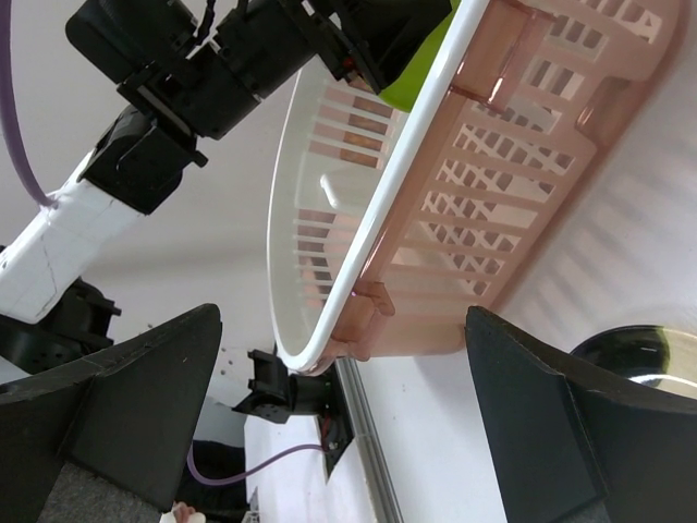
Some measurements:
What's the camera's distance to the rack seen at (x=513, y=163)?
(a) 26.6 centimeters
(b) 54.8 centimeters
a
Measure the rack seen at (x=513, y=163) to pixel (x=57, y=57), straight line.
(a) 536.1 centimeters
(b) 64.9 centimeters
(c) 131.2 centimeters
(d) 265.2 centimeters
b
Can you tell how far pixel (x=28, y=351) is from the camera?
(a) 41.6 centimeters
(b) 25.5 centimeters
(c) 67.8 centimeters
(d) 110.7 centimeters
a
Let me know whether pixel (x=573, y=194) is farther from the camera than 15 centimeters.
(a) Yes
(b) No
a
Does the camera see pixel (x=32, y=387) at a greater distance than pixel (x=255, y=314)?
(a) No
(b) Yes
a
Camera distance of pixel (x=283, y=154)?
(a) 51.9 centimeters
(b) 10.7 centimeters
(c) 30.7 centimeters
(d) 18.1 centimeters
a
